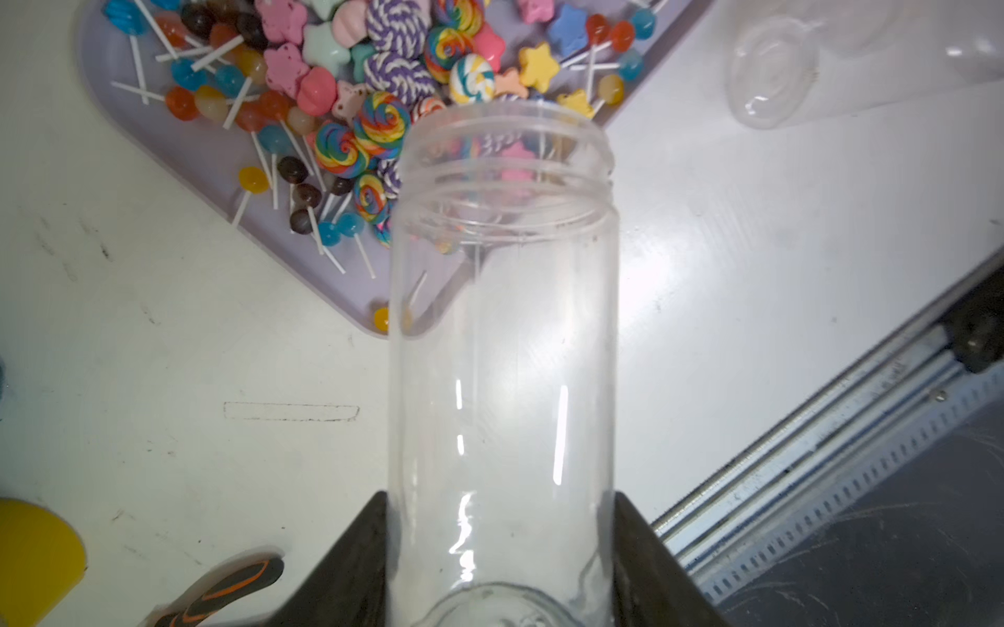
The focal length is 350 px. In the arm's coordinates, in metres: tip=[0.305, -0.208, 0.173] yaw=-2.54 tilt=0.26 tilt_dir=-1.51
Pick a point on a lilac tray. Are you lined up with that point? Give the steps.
Lilac tray: at (204, 153)
Going straight down, the gripper lands at: (469, 330)
Error right in the picture ~ -0.149 m
Error up in the picture ~ 0.108 m
Picture right, in the arm's axes = (cos(yaw), sin(yaw)) = (cos(-2.54), sin(-2.54)) = (-0.824, -0.566)
Picture up, in the arm's axes = (-sin(yaw), cos(yaw)) = (0.566, -0.824)
Move = error right * picture right + error up * picture up = -0.149 * (-0.824, -0.566) + 0.108 * (0.566, -0.824) = (0.184, -0.005) m
Goal = tip + move = (0.305, -0.208) + (0.184, -0.005) = (0.489, -0.213) m
Length of the move = sqrt(0.184**2 + (-0.005)**2) = 0.184 m
Lined up (within 0.02 m)? 0.184 >= 0.02, so no
